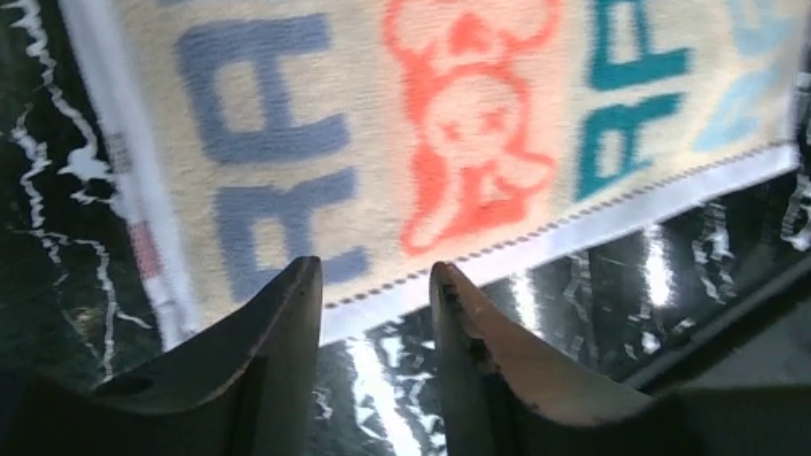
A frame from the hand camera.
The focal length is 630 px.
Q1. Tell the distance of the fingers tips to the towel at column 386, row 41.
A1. ~0.064 m

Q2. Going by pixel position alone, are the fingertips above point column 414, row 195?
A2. no

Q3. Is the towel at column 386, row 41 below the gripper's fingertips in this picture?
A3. no

